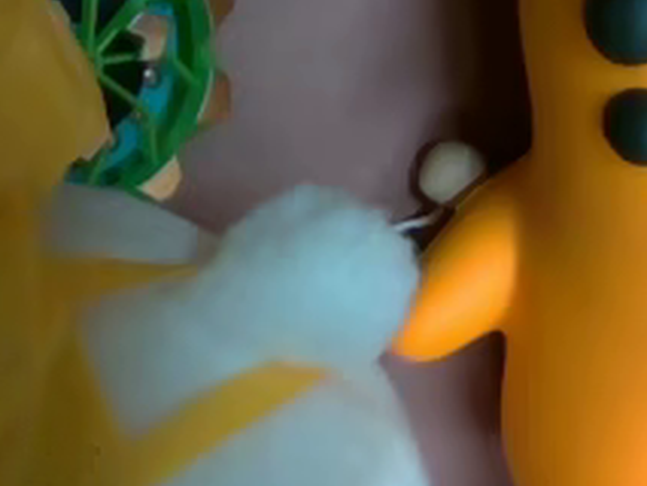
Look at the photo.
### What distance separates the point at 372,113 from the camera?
The scene depth at the point at 372,113 is 17.8 cm.

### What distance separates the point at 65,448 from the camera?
The scene depth at the point at 65,448 is 9.0 cm.

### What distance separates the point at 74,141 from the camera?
The scene depth at the point at 74,141 is 9.2 cm.

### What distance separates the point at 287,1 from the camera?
The scene depth at the point at 287,1 is 17.3 cm.

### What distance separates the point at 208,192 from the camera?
The scene depth at the point at 208,192 is 17.3 cm.

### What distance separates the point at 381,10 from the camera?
The scene depth at the point at 381,10 is 17.7 cm.

